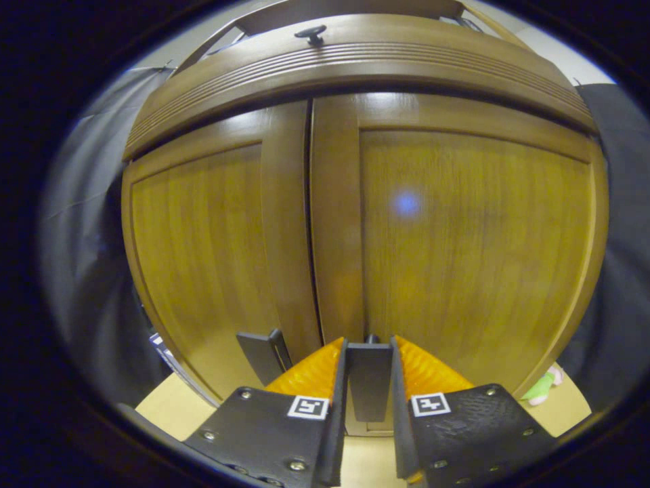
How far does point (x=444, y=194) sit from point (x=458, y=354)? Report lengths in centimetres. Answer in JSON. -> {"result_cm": 16.3}
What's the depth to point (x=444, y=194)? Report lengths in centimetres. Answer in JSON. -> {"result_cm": 12.0}
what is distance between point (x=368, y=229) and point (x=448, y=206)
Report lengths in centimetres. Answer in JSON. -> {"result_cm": 5.6}
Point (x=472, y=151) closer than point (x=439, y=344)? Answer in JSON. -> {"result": true}
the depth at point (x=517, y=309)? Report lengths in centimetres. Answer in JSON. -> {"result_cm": 12.4}
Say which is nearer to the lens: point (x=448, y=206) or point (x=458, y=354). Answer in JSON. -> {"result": "point (x=448, y=206)"}
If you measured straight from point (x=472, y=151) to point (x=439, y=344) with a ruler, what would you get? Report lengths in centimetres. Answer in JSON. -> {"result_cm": 17.6}
